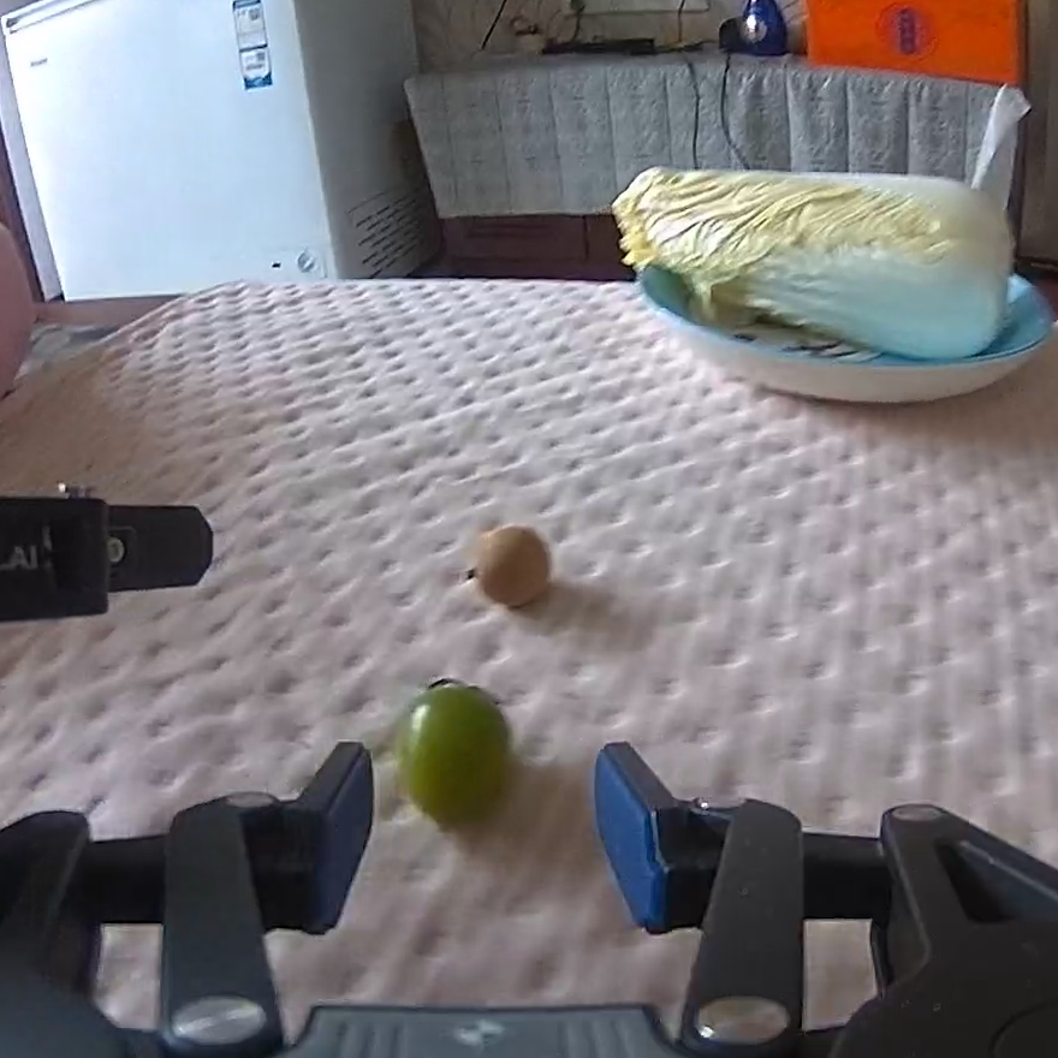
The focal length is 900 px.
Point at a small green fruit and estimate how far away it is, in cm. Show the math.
Position in the image: (455, 752)
Edges: (426, 818), (482, 690)
Span in pixels = √((482 - 426)² + (818 - 690)²) = 140 px
Actual span ≈ 3.2 cm
Distance = focal length · actual span / span in pixels = 900 · 3.2 / 140 = 20.6 cm
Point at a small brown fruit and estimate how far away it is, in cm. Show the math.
Position in the image: (515, 568)
Edges: (499, 606), (529, 527)
Span in pixels = √((529 - 499)² + (606 - 527)²) = 85 px
Actual span ≈ 2.5 cm
Distance = focal length · actual span / span in pixels = 900 · 2.5 / 85 = 26.5 cm
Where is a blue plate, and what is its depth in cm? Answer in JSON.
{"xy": [855, 373], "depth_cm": 32.1}
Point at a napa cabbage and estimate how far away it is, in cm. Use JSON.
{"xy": [819, 265], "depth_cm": 35.9}
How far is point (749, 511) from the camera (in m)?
0.296
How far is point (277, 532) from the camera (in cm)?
31.7
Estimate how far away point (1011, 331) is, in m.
0.345
